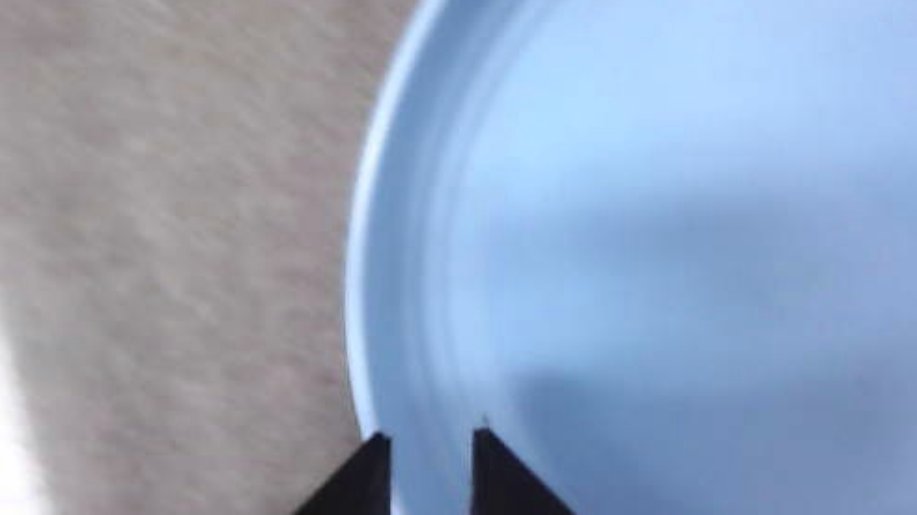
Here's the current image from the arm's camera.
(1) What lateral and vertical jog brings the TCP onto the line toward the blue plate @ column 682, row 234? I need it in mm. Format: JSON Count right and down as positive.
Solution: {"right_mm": 50, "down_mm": -15}
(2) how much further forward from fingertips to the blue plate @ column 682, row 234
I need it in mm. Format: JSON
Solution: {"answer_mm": 56}
